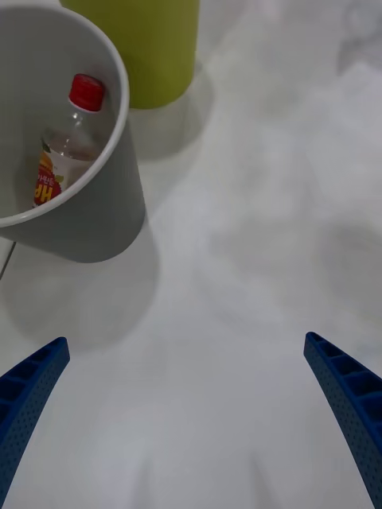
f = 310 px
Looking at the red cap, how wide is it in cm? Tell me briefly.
Approximately 3.3 cm.

